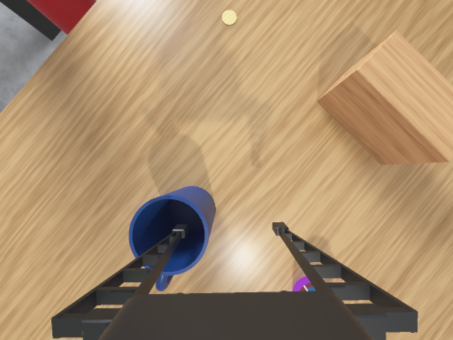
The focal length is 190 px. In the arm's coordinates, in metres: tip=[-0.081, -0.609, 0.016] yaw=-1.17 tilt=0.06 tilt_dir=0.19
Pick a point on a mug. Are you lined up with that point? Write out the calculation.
Mug: at (165, 220)
Going straight down, the gripper lands at: (228, 207)
Offset right in the image ≈ -0.080 m
Offset up in the image ≈ -0.010 m
Image right, in the arm's axes = (cos(yaw), sin(yaw)) = (cos(-1.17), sin(-1.17)) = (0.390, -0.921)
Image up, in the arm's axes = (-sin(yaw), cos(yaw)) = (0.921, 0.390)
Move = offset right * image right + offset up * image up = -0.080 * (0.390, -0.921) + (-0.010) * (0.921, 0.390) = (-0.040, 0.070) m
New position = tip + move = (-0.081, -0.609) + (-0.040, 0.070) = (-0.121, -0.539) m
Length of the move = sqrt((-0.040)^2 + 0.070^2) = 0.081 m
Lined up (within 0.02 m)? 0.081 >= 0.02, so no
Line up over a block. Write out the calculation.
Block: at (395, 105)
Going straight down, the gripper lands at: (228, 207)
Offset right in the image ≈ 0.162 m
Offset up in the image ≈ 0.107 m
Image right, in the arm's axes = (cos(yaw), sin(yaw)) = (cos(-1.17), sin(-1.17)) = (0.390, -0.921)
Image up, in the arm's axes = (-sin(yaw), cos(yaw)) = (0.921, 0.390)
Move = offset right * image right + offset up * image up = 0.162 * (0.390, -0.921) + 0.107 * (0.921, 0.390) = (0.162, -0.107) m
New position = tip + move = (-0.081, -0.609) + (0.162, -0.107) = (0.081, -0.716) m
Length of the move = sqrt(0.162^2 + (-0.107)^2) = 0.194 m
Lined up before the move (within 0.02 m)? 0.194 >= 0.02, so no
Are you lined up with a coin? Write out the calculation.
Coin: at (229, 18)
Going straight down, the gripper lands at: (228, 207)
Offset right in the image ≈ 0.009 m
Offset up in the image ≈ 0.262 m
Image right, in the arm's axes = (cos(yaw), sin(yaw)) = (cos(-1.17), sin(-1.17)) = (0.390, -0.921)
Image up, in the arm's axes = (-sin(yaw), cos(yaw)) = (0.921, 0.390)
Move = offset right * image right + offset up * image up = 0.009 * (0.390, -0.921) + 0.262 * (0.921, 0.390) = (0.245, 0.094) m
New position = tip + move = (-0.081, -0.609) + (0.245, 0.094) = (0.164, -0.515) m
Length of the move = sqrt(0.245^2 + 0.094^2) = 0.262 m
Lined up (within 0.02 m)? 0.262 >= 0.02, so no
